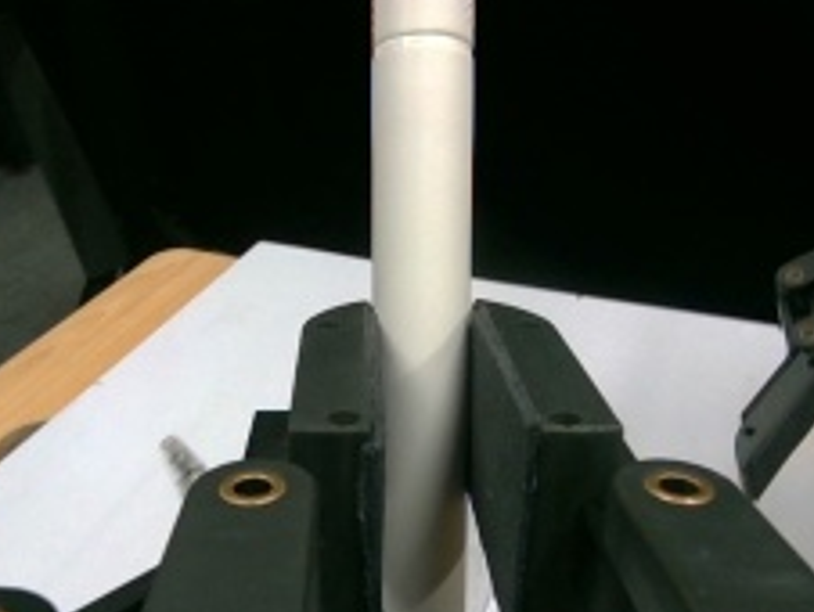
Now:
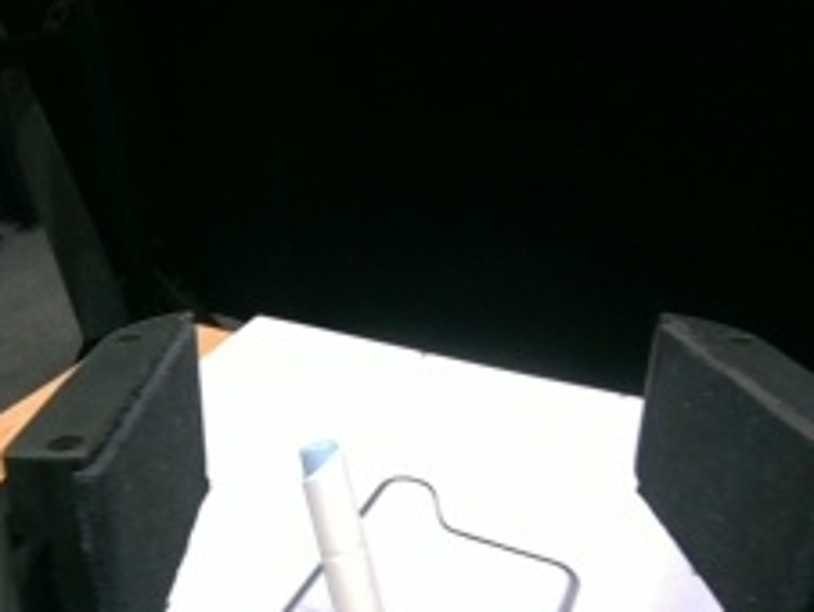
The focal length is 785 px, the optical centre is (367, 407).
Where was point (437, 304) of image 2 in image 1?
hidden
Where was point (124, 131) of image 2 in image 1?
[114, 71]
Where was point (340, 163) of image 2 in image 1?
[325, 97]
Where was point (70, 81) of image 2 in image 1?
[57, 22]
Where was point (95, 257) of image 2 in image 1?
[93, 198]
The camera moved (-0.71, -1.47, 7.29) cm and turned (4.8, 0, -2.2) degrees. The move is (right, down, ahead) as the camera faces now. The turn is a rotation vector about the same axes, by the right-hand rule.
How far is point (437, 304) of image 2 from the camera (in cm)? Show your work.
Same point in image 1: hidden, so can't triangulate
Estimated depth ~ 87.8 cm
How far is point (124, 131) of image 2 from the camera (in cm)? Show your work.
Same point in image 1: (114, 71)
Lens distortion: small
With the camera's turn undone = (114, 71) rotated by (-4.8, 0, 2.2) degrees = (133, 137)
Parallax in x = 133 - 124 = 9 px, too small to triangulate
Estimated depth ~ 130.4 cm
